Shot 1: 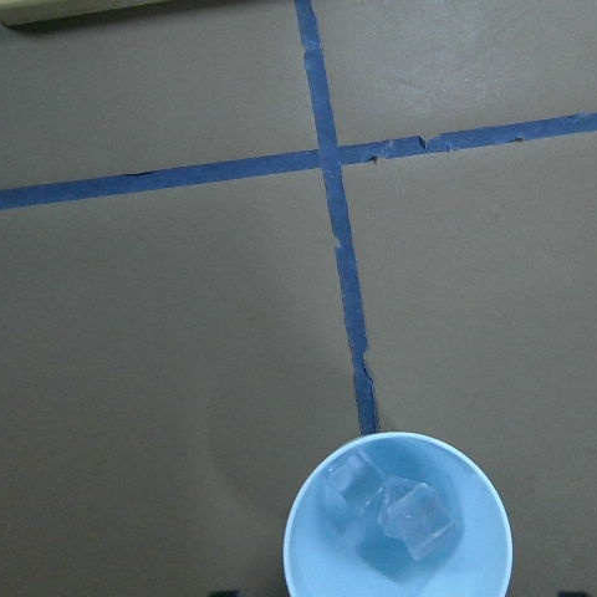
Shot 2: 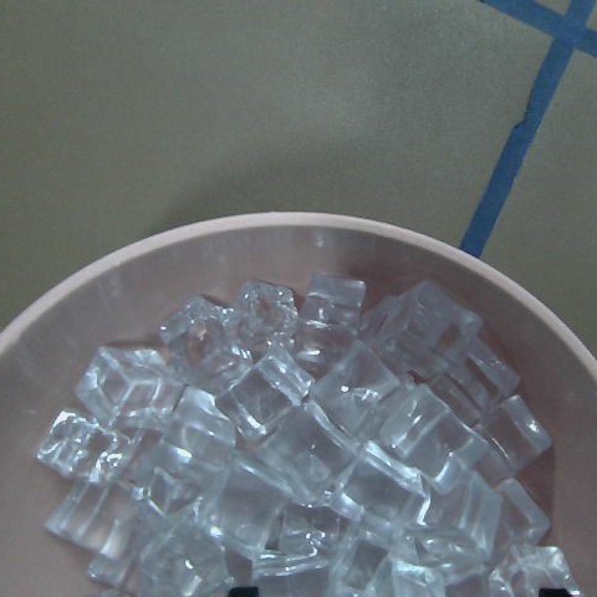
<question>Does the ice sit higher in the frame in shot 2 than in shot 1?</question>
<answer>yes</answer>
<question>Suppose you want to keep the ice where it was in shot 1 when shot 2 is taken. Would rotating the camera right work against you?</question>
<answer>yes</answer>
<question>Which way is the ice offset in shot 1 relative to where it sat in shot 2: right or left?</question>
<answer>right</answer>
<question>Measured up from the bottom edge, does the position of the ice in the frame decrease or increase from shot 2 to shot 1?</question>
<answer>decrease</answer>
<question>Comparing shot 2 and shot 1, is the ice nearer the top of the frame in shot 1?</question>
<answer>no</answer>
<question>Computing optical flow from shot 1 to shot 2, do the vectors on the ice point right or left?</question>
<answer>left</answer>
